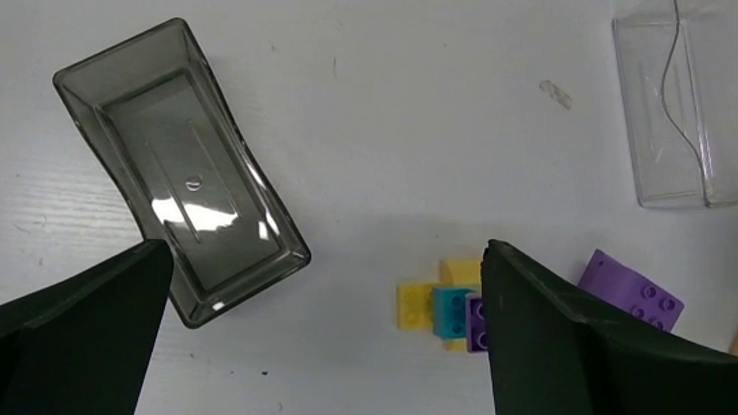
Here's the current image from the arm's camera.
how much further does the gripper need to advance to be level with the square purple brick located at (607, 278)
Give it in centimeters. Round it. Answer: 10 centimeters.
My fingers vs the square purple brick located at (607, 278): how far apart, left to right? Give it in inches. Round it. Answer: 8 inches to the right.
